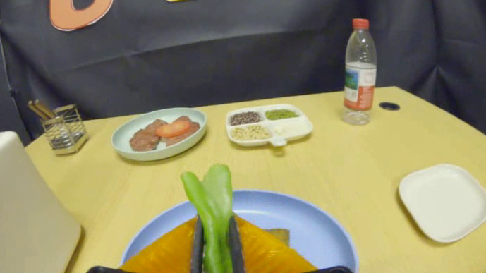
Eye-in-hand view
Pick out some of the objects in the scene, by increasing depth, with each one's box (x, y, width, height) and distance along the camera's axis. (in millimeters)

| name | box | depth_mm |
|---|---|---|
| clear plastic bottle | [342, 18, 35, 107] | 351 |
| white divided tray | [226, 104, 87, 43] | 404 |
| metal wire basket | [42, 104, 46, 50] | 407 |

